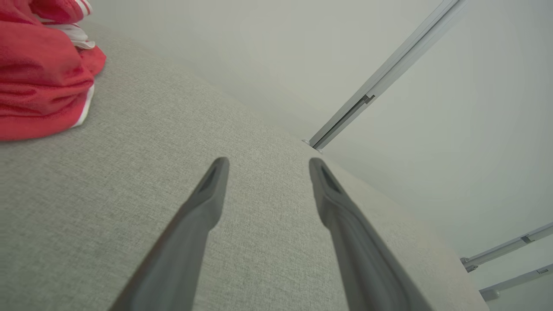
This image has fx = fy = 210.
Operator: From this vantage point, how far off is the spot at column 293, row 192? (Unit: mm) Reply in plain English.
Robot: I'd say 312 mm.
Operator: Locate the garment and estimate the distance from the camera (mm).
Robot: column 41, row 73, 152 mm
Operator: Give me the depth of the spot at column 83, row 176. (Unit: mm) Reply in plain English.
Robot: I'd estimate 178 mm.
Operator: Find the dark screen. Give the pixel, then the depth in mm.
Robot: I don't see the dark screen anywhere in the frame.
